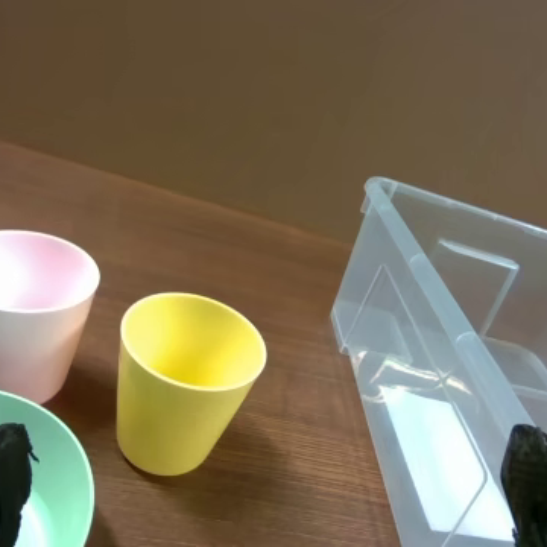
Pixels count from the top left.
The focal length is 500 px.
> width check, the yellow cup seen at (193, 347) vs 4 centimetres: is it wider
(yes/no)
Yes.
> I'd like the real length of the yellow cup seen at (193, 347), please. A rough figure will do.
10 centimetres.
> Checking: how far is the pink cup seen at (20, 278) from my camera right now? A rough figure will do.
29 centimetres.
